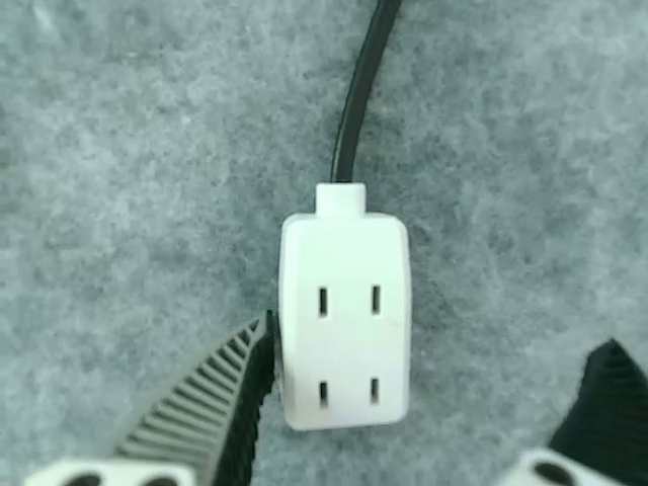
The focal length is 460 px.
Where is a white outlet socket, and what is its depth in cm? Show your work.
Pixel: (345, 315)
Edge pixels: (345, 183), (345, 426)
Size in pixels = 426 - 183 = 243 px
Actual size: about 5.3 cm
Distance = focal length * actual size / size in pixels = 460 * 5.3 / 243 = 10.0 cm
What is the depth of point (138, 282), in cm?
11.5
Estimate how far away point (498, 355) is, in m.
0.125
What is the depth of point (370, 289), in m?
0.099
